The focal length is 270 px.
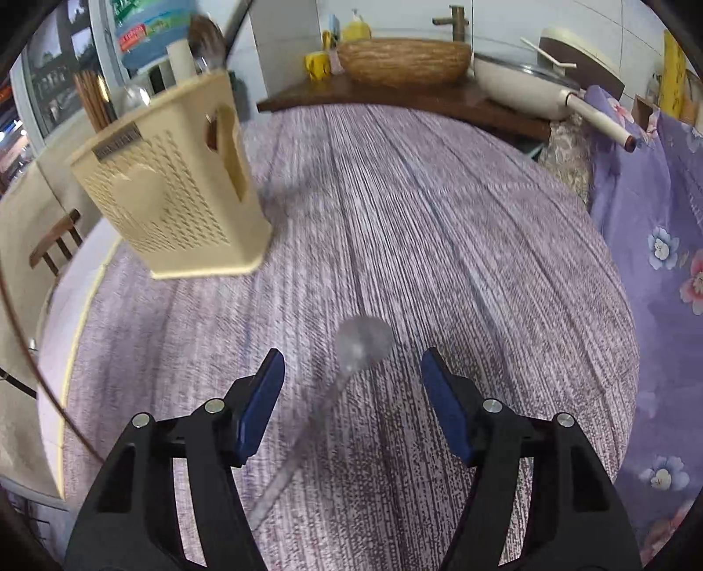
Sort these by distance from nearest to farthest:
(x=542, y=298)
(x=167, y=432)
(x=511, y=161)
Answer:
(x=167, y=432) → (x=542, y=298) → (x=511, y=161)

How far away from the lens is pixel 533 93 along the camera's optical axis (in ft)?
1.195

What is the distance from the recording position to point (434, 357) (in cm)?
10.4

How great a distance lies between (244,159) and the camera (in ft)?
0.602

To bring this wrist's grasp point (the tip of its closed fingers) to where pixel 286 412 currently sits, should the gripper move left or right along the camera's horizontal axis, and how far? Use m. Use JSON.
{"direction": "left", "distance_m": 0.041}

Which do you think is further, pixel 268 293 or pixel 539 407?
pixel 268 293

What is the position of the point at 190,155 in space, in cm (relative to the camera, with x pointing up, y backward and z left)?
(7.5, -12.5, 9.5)

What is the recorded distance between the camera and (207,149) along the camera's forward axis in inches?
5.14

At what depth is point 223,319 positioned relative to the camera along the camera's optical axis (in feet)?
0.630

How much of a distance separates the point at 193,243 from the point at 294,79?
2.905 ft

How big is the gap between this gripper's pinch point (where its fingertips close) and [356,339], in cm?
4.5

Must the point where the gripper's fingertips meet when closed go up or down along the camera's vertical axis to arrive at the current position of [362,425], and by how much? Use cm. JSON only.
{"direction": "down", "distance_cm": 4.5}

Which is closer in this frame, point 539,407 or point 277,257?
point 539,407

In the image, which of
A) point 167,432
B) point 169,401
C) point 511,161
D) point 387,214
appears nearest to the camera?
point 167,432

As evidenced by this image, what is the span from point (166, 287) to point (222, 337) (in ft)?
0.322

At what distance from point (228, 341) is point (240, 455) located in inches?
5.24

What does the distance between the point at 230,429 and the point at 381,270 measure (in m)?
0.161

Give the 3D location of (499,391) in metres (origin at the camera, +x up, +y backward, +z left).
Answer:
(-0.067, -0.141, -0.091)

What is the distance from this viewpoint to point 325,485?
0.392ft

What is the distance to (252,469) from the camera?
0.126m

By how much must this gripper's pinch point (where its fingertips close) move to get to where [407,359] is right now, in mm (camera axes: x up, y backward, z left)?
(-11, -33, -34)

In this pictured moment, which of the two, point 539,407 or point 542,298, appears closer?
point 539,407

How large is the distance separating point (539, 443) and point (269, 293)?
194 mm

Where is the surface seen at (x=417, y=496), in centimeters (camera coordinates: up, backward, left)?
(-11.6, -11.1, -3.6)

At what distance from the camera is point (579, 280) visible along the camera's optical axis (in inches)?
7.09

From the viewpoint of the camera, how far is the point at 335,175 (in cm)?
29.6

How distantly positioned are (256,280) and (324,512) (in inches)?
6.93
